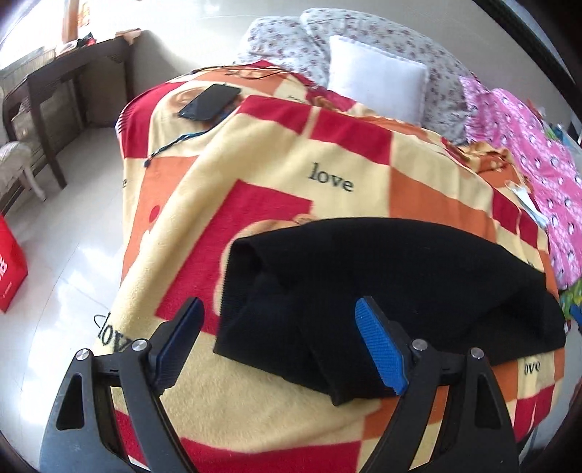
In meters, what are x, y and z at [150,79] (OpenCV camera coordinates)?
(-0.910, -1.118, 1.085)

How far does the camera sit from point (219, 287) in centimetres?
16.2

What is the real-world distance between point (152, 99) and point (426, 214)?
0.59 meters

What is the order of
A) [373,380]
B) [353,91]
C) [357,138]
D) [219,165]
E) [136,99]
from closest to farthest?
[373,380], [219,165], [357,138], [136,99], [353,91]

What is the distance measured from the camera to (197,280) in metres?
0.16

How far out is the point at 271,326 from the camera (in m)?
0.13

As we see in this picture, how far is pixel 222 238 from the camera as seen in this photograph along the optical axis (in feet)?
0.62

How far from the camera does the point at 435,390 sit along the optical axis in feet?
0.14

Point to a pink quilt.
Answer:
(527, 152)

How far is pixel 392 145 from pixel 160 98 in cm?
49.1

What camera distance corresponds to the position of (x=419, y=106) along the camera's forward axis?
60.3 cm

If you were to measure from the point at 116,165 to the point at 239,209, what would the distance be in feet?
4.25

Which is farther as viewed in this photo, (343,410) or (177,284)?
(177,284)

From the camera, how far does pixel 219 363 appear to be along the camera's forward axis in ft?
0.42

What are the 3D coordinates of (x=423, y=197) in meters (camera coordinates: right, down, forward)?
(0.197, -0.056, 0.258)

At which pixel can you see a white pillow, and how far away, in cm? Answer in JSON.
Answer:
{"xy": [378, 83], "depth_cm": 57.7}

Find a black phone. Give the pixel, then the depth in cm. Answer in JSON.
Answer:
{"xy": [209, 102], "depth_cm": 37.4}

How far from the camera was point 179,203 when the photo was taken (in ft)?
0.62

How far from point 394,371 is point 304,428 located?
0.09 meters

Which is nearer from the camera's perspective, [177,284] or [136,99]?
[177,284]

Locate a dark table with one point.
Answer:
(63, 68)
